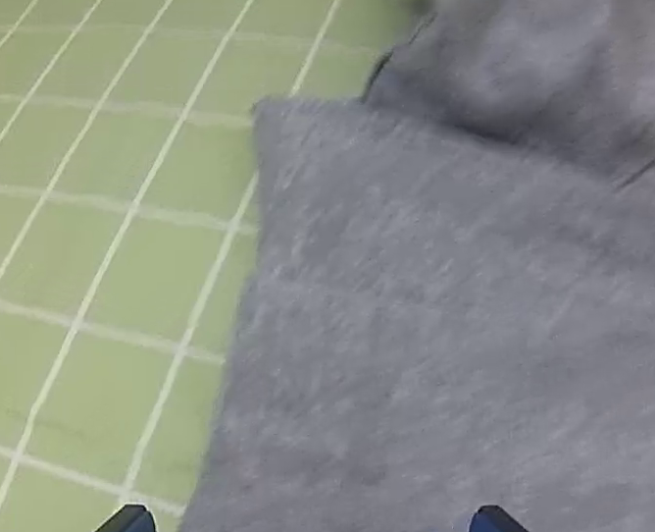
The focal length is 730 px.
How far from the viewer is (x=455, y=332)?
0.188 meters

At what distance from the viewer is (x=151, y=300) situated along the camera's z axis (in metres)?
0.219

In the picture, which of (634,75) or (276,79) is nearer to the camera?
(634,75)

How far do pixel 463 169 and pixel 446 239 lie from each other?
0.023m

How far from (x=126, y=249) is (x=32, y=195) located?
49mm

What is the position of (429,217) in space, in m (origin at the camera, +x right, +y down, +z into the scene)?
(0.029, -0.014, 0.206)

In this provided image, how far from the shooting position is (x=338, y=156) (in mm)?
216

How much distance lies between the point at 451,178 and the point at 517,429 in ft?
0.247

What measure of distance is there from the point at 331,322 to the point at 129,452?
2.64 inches

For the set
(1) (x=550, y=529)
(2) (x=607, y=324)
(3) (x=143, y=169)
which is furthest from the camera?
(3) (x=143, y=169)

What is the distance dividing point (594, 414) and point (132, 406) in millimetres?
127

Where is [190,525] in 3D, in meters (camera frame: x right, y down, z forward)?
(-0.032, 0.061, 0.162)

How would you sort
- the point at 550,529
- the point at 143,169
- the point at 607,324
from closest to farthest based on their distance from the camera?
the point at 550,529, the point at 607,324, the point at 143,169

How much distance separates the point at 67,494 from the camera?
186 millimetres

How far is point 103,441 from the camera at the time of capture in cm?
19.4

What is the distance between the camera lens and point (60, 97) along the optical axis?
0.276 metres

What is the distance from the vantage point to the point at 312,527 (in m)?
0.160

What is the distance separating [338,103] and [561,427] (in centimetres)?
12.2

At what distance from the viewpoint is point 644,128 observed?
0.642 ft

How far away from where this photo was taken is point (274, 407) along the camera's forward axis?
0.170 m

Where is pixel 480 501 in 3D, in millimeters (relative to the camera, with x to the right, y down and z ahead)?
(37, 56, 166)

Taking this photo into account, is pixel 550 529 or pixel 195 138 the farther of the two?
pixel 195 138
